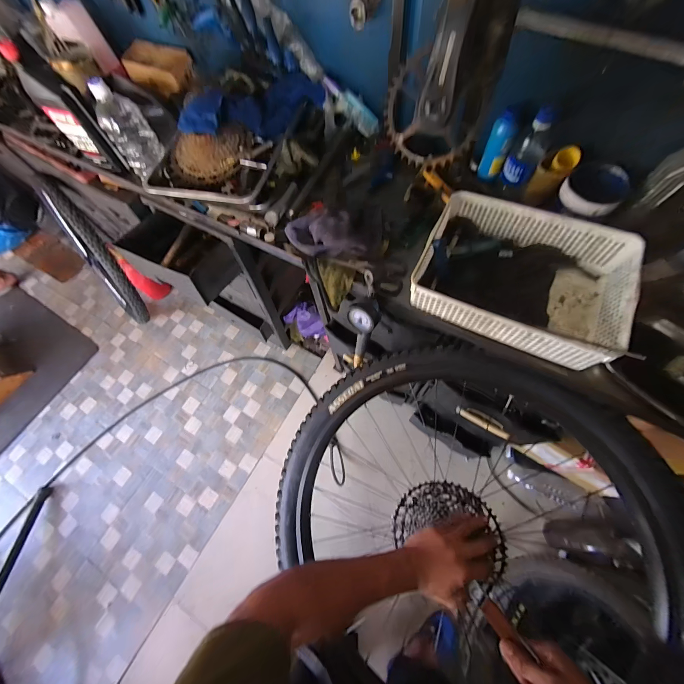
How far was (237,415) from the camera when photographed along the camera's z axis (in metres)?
1.389

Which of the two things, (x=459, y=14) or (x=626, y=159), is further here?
(x=626, y=159)

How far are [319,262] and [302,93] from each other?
425 millimetres

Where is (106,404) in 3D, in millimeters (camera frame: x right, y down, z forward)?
(-1148, 305, 1459)

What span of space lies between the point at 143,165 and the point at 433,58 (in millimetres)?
674

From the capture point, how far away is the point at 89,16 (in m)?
0.846

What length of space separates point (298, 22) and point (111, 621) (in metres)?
1.957

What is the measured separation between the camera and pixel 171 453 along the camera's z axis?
134.1cm

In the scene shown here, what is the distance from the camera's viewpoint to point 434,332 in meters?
0.624

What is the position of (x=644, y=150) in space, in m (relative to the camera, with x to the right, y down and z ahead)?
(0.523, -0.330, 0.517)

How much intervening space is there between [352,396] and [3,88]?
50.89 inches

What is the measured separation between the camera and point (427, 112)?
1.302 feet

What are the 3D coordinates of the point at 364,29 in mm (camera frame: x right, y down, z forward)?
(45, -616, 590)

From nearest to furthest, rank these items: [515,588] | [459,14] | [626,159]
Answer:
1. [459,14]
2. [626,159]
3. [515,588]

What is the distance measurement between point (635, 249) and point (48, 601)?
2.095m

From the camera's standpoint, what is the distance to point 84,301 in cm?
170.1

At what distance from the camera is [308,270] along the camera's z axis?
0.608 metres

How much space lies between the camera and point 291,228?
641 millimetres

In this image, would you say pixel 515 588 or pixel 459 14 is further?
pixel 515 588

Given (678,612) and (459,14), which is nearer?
(459,14)

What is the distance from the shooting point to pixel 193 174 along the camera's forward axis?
2.202ft

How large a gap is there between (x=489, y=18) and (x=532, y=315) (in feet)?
1.386

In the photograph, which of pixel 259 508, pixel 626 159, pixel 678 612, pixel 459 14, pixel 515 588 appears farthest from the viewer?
pixel 259 508
